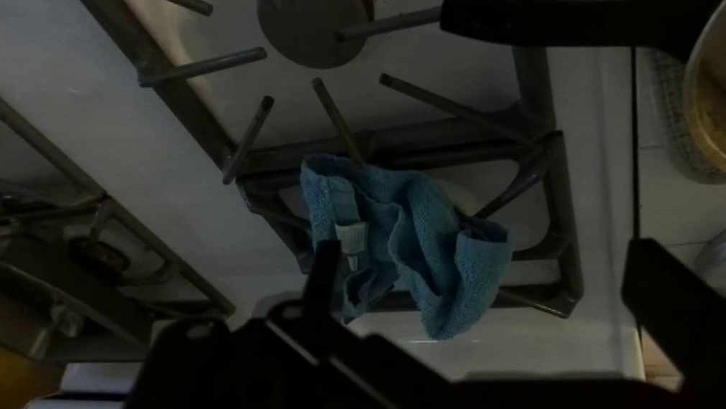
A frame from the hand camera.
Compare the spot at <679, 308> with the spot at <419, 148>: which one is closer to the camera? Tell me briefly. Looks like the spot at <679, 308>.
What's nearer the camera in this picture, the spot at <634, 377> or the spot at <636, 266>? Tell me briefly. The spot at <636, 266> is nearer.
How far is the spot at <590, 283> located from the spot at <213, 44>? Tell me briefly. Best guess: 15.3 inches.
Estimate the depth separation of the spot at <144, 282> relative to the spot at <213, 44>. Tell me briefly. 8.4 inches more distance.
